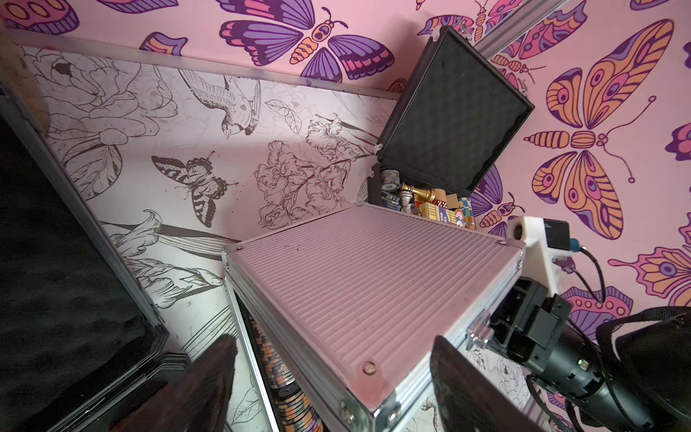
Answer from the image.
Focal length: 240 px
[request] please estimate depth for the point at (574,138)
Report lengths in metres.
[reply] 0.464 m
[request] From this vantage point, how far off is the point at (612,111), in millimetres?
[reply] 422 mm
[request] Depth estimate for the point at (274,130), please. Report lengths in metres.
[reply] 0.375 m
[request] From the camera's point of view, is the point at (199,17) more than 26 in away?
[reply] no
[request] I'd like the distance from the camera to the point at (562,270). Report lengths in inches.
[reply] 20.0 in
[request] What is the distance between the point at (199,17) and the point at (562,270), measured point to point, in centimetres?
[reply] 76.6 cm
